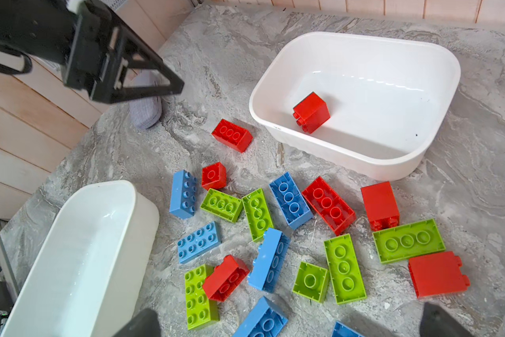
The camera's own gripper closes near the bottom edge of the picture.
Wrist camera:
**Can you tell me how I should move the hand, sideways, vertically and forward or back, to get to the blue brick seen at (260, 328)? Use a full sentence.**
The three-part move needed to put the fingertips on the blue brick seen at (260, 328) is 1.0 in to the left, 7.0 in down and 4.7 in forward.

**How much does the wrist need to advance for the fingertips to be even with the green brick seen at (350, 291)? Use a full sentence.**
Along where the gripper points, the separation between its tips and the green brick seen at (350, 291) is 5.2 in.

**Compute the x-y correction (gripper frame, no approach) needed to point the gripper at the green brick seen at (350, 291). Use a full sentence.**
To center the green brick seen at (350, 291) on the tool axis, the gripper moves 2.7 in to the right and 5.6 in down.

